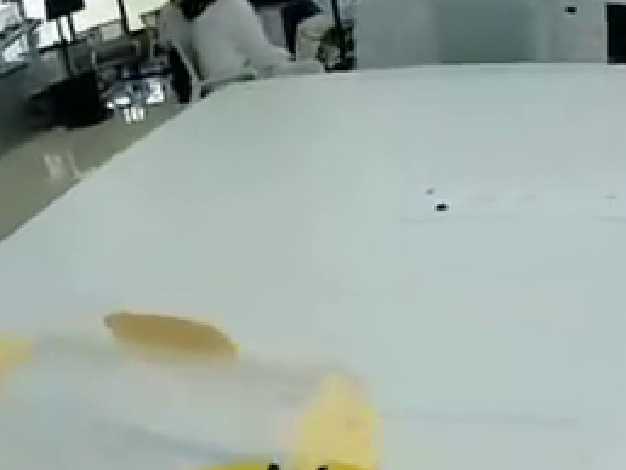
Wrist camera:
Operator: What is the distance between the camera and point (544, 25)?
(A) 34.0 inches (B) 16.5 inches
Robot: A
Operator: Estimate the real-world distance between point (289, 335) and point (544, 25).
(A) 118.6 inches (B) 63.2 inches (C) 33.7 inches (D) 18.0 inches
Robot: C
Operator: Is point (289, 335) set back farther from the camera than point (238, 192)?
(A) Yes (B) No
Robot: B
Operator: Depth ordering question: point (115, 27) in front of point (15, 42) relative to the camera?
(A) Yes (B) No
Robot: B
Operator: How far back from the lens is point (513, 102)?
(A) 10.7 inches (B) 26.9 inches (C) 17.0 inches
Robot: B
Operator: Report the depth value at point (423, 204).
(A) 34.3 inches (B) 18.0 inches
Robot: B
